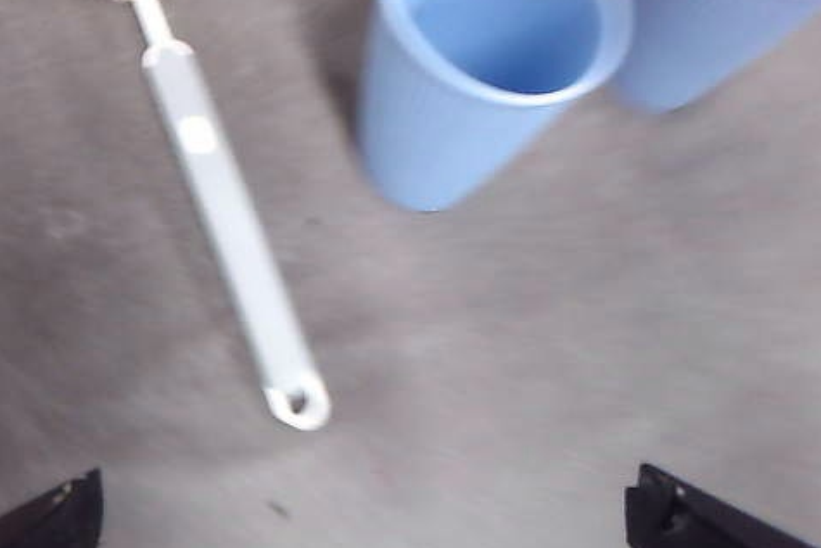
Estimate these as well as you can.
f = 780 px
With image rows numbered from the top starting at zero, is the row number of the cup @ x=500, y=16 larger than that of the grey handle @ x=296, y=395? No
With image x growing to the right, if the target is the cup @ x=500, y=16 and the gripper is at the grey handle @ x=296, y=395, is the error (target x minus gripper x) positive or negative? Positive
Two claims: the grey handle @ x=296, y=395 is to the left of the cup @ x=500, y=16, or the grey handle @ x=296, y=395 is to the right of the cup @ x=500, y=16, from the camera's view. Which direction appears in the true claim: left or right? Left
